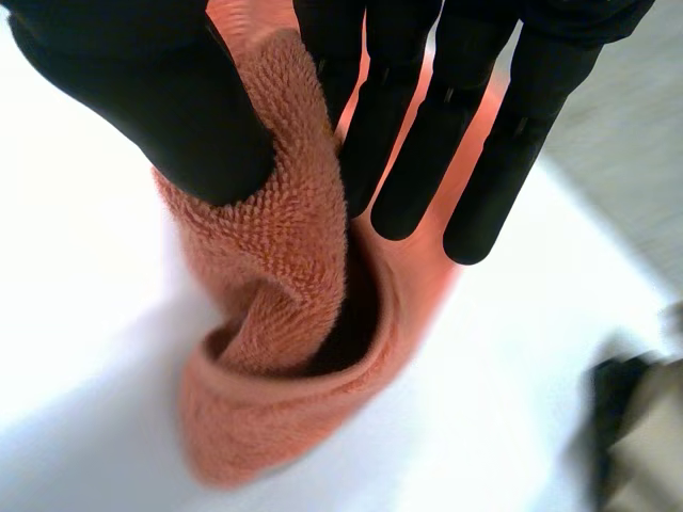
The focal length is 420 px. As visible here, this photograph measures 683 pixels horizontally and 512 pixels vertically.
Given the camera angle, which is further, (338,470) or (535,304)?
(535,304)

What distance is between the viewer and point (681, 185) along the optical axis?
0.518 meters

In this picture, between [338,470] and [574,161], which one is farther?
[574,161]

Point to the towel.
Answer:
[287, 352]

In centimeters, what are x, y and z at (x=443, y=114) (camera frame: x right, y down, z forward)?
(3.2, -4.2, 12.7)

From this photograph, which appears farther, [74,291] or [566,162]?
[566,162]

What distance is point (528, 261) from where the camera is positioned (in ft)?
1.323

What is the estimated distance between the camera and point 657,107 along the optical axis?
0.512 metres

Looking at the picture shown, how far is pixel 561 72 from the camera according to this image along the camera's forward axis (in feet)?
0.344

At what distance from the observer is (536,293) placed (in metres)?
0.374

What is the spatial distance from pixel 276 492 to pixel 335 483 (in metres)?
0.028

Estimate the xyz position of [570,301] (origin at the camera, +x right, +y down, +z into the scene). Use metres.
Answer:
(0.224, 0.047, 0.402)

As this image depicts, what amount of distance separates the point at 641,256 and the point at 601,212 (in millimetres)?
78

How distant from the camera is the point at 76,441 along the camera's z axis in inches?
5.79

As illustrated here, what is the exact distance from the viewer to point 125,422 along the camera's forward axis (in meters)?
0.158

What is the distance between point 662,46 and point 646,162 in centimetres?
13.6

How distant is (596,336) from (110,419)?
1.304 feet

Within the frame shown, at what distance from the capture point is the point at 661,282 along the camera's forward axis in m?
0.559
